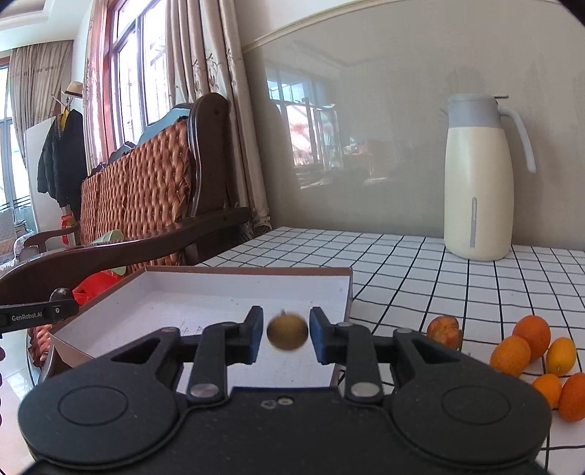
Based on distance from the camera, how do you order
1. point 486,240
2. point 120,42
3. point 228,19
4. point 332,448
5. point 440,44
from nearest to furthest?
point 332,448, point 486,240, point 440,44, point 228,19, point 120,42

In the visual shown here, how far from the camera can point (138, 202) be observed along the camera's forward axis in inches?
33.19

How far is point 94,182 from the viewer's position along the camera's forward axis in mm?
1307

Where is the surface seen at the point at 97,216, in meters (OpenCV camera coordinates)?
(-1.028, -0.173, 1.228)

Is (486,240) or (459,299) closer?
(459,299)

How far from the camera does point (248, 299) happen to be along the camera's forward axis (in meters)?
0.361

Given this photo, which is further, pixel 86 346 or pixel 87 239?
pixel 87 239

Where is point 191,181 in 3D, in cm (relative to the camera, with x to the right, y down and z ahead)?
(-24.6, -17.2, 66.4)

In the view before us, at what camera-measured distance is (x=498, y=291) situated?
0.274m

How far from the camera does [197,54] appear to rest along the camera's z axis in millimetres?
659

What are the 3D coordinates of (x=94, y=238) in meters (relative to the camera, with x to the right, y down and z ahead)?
(-1.055, -0.053, 1.239)

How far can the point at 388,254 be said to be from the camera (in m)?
0.452

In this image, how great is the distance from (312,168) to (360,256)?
11.75 inches

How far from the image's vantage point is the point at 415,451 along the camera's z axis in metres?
0.036

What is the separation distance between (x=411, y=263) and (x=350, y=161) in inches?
11.79

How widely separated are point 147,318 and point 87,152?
198.9 cm

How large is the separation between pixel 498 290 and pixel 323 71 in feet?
1.919

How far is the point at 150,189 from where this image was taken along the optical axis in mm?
778

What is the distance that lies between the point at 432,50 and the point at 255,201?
0.599 metres

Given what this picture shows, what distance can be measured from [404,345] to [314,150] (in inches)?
24.70

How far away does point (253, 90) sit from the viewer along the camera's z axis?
68.9cm

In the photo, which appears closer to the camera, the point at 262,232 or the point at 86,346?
the point at 86,346

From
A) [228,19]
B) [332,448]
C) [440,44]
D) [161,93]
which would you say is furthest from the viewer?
[161,93]
